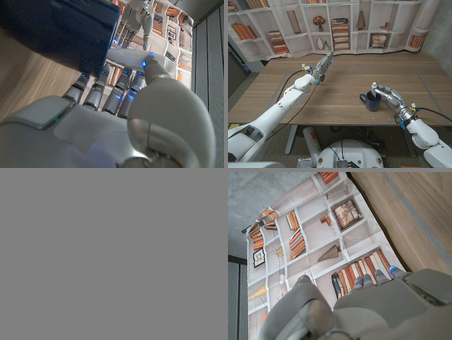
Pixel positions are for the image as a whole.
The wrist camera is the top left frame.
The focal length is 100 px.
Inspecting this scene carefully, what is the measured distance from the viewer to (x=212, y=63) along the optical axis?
1.39m

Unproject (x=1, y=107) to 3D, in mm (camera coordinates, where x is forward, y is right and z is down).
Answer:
(142, -137, 28)

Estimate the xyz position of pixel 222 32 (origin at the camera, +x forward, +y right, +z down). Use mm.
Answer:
(1402, 1629, -710)

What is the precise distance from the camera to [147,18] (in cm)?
32.0

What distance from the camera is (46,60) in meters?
0.21

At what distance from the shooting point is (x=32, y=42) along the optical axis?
10.3 cm

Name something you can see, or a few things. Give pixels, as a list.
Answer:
- cup wall [53, 28]

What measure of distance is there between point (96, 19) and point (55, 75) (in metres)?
0.22

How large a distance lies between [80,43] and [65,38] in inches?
0.49

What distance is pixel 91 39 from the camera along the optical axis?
0.304ft

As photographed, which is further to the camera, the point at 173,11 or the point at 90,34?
the point at 173,11

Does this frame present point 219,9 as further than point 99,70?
Yes

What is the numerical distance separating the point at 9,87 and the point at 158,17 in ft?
3.92

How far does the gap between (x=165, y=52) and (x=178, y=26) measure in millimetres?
380

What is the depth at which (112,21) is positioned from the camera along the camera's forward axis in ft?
0.29

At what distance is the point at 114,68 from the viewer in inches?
29.20

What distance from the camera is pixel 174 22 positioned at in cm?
101.9
